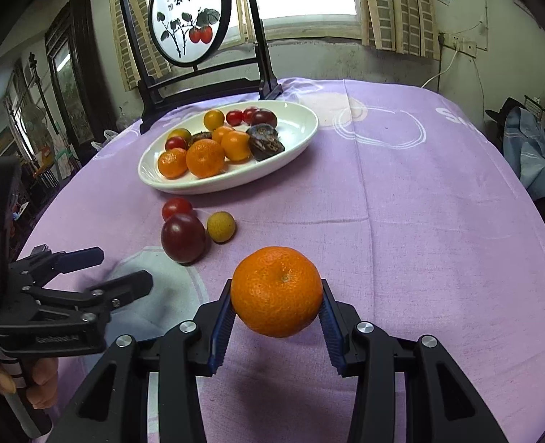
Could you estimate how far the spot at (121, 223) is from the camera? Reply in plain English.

That's 238 mm.

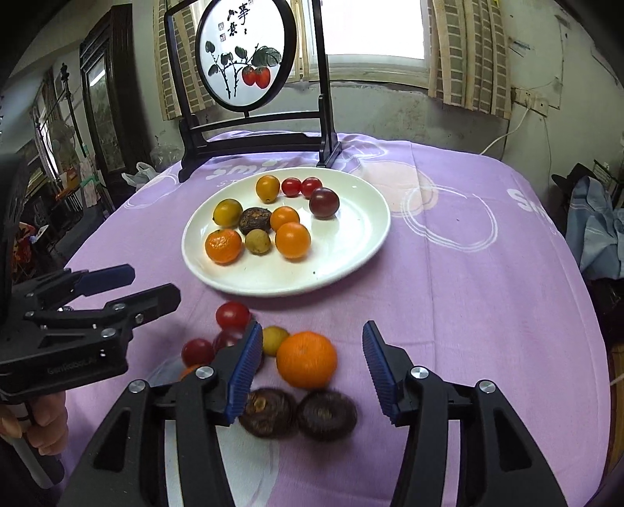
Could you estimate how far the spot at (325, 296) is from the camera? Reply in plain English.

That's 233 mm.

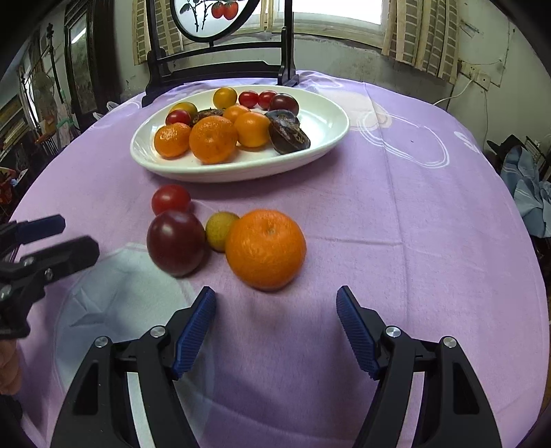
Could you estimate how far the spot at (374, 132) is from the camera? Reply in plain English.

That's 240 mm.

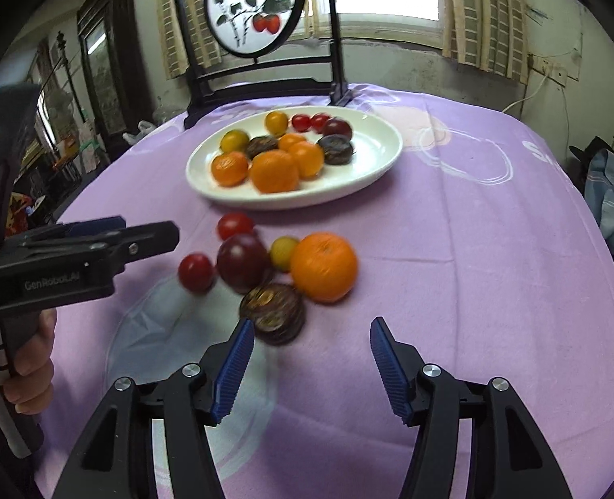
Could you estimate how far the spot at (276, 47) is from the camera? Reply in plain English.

That's 345 mm.

